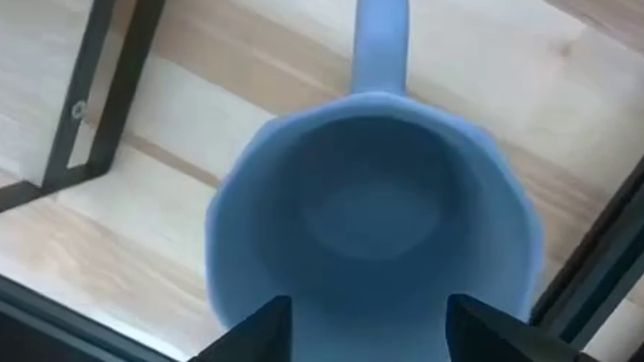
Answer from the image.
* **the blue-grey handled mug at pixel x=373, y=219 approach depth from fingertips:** 91 millimeters.
